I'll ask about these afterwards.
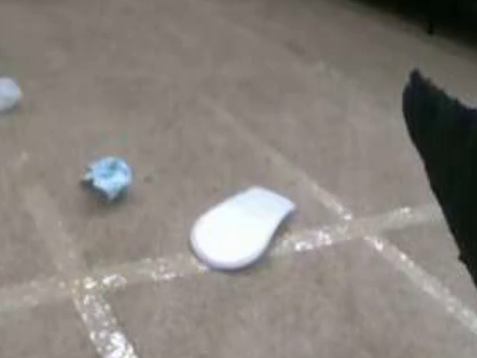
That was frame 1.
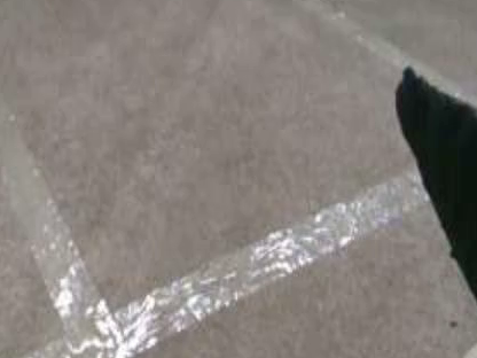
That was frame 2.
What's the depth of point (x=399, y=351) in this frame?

Approx. 0.516 metres.

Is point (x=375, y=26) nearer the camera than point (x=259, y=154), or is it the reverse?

Point (x=259, y=154).

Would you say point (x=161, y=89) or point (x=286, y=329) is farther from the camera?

Point (x=161, y=89).

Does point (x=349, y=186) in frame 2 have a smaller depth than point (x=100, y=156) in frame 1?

Yes.

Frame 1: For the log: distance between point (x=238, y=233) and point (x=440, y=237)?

Approx. 0.400 metres.

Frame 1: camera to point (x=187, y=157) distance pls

Approx. 1.119 metres.

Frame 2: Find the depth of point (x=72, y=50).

Approx. 0.801 metres.

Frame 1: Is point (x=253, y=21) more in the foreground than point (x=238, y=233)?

No.

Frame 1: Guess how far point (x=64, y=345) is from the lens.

Approx. 0.647 metres.

